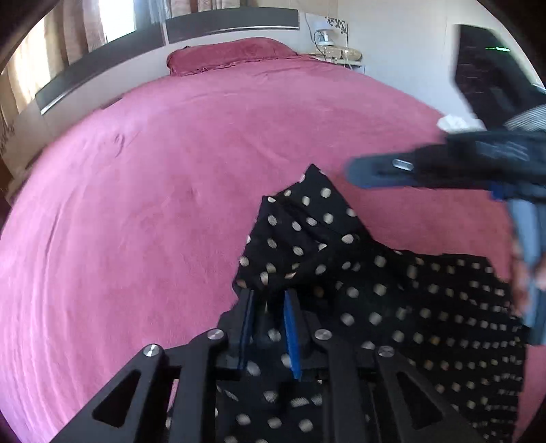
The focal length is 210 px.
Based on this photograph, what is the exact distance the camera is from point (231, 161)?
0.28 meters

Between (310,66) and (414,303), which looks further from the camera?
(310,66)

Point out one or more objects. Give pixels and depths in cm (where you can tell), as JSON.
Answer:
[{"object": "small bedside shelf", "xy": [341, 55]}, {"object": "pink pillow", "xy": [232, 55]}, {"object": "pink bedspread", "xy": [170, 170], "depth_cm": 28.1}, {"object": "dark headboard", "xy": [232, 24]}]

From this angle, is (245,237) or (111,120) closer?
(245,237)

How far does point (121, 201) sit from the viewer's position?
251 millimetres

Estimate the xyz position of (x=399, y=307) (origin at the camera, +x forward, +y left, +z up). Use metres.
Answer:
(0.137, -0.104, -0.059)

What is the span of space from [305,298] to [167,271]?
13.8 cm

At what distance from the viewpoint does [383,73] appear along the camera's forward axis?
3.564 ft

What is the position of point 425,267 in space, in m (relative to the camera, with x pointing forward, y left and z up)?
(0.154, -0.144, -0.031)

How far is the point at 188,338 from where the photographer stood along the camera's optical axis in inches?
6.15

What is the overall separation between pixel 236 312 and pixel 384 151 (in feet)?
1.16

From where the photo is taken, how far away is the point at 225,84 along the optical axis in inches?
20.66

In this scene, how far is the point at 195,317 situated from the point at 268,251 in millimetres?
88

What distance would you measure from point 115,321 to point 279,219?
198 mm

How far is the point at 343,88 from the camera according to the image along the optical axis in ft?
1.66

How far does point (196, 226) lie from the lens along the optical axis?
0.728 ft

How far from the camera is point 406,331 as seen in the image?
126 mm

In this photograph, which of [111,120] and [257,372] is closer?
[257,372]
